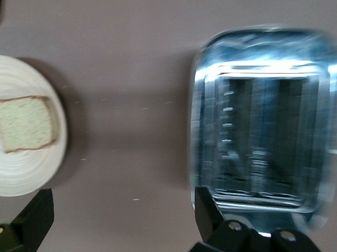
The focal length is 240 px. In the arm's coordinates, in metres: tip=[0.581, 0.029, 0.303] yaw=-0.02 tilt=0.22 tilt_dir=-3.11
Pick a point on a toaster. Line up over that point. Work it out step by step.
Toaster: pixel (263, 134)
Going straight down, the gripper lands at: (167, 114)
Error right in the image ≈ 0.126 m
Error up in the image ≈ 0.009 m, after correcting for the viewing angle (in raw pixels, the point is below the landing spot)
Image right, in the arm's axes = (cos(yaw), sin(yaw)) = (cos(-0.02), sin(-0.02)) = (1.000, -0.020)
Image up, in the arm's axes = (-sin(yaw), cos(yaw)) = (0.020, 1.000)
Move = error right * image right + error up * image up = 0.126 * (1.000, -0.020) + 0.009 * (0.020, 1.000) = (0.126, 0.006) m
Goal = tip + move = (0.581, 0.029) + (0.126, 0.006) = (0.707, 0.035) m
Distance to move = sqrt(0.126^2 + 0.006^2) = 0.126 m
Lined up already (within 0.02 m)? 0.126 >= 0.02, so no
